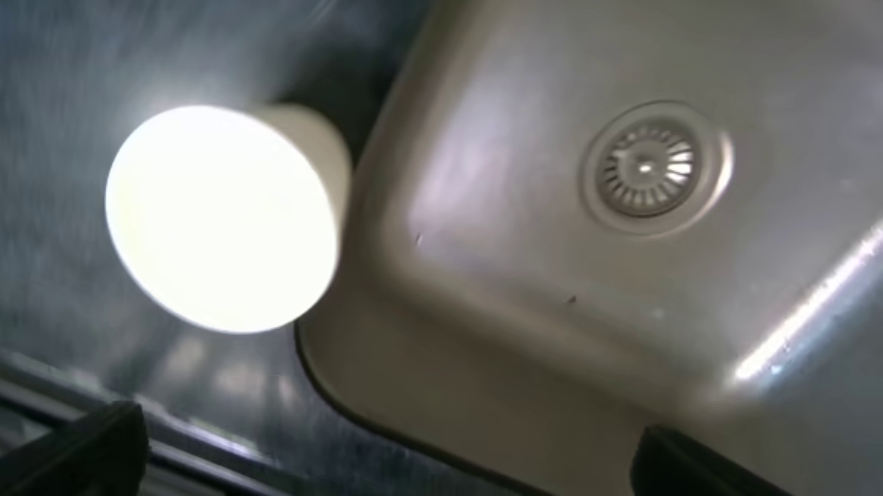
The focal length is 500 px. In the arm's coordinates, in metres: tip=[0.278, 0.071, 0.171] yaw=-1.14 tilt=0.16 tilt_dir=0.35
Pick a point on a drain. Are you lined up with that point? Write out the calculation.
Drain: pixel (645, 180)
Where the gripper would land: (412, 183)
Gap right in the image ≈ 0.109 m
Gap up in the image ≈ 0.000 m
Image right, in the arm's axes = (cos(yaw), sin(yaw)) = (cos(-1.14), sin(-1.14)) = (0.418, -0.909)
Image up, in the arm's axes = (-sin(yaw), cos(yaw)) = (0.909, 0.418)
Move = gap right × image right + gap up × image up = 0.109 × (0.418, -0.909) + 0.000 × (0.909, 0.418) = (0.046, -0.099) m
Target = tip + move = (0.278, 0.071) + (0.046, -0.099) = (0.324, -0.028) m
Length of the move = √(0.046² + (-0.099)²) = 0.109 m
Lined up (within 0.02 m)? 0.109 ≥ 0.02, so no
